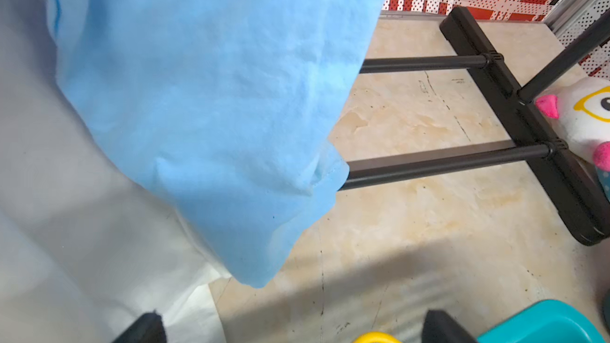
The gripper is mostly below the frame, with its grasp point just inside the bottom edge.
### Depth of the blue t-shirt at (202, 68) from the viewer (centimetres)? Leave out the unit.
12.7

### sideways + vertical offset from gripper axis to the blue t-shirt at (202, 68)
Report lengths in centimetres.
left: 3.6, then up: 5.8

